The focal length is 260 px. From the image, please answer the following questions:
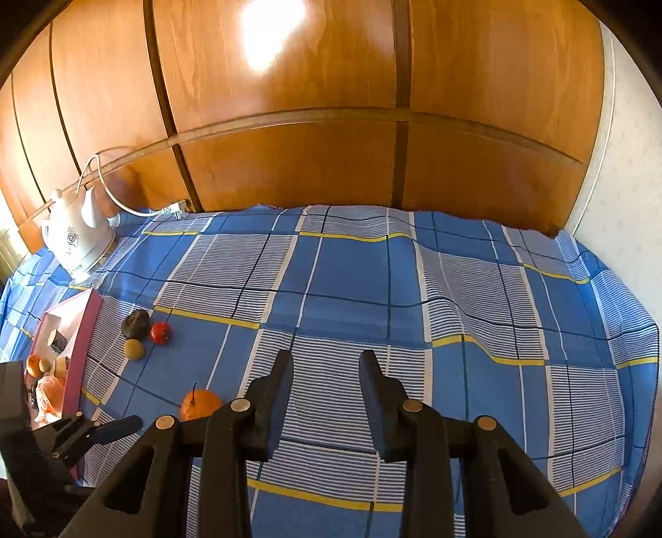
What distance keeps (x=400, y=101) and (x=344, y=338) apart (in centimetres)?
32.3

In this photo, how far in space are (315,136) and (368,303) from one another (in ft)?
0.850

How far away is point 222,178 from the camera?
402 mm

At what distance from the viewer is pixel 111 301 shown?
0.296 m

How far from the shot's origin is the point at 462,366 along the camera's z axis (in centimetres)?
19.6

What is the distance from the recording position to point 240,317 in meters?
0.274

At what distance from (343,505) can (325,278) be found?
0.787 ft

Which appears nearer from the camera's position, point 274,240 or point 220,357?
point 220,357

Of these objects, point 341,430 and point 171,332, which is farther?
point 171,332

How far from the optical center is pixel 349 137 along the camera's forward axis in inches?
12.93

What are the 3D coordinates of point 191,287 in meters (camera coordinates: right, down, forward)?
(-0.181, -0.002, 0.310)

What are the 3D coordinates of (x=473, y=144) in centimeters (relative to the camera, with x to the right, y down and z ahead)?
(22.5, -22.1, 29.5)

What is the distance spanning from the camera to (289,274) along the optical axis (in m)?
0.311

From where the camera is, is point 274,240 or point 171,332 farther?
point 274,240

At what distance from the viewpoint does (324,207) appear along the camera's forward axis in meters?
0.405

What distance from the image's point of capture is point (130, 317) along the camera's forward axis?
25.4 centimetres

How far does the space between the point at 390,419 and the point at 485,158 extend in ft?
1.350

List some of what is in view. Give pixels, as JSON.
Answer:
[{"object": "white kettle", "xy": [77, 238]}, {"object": "pink-rimmed tray", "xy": [83, 331]}]
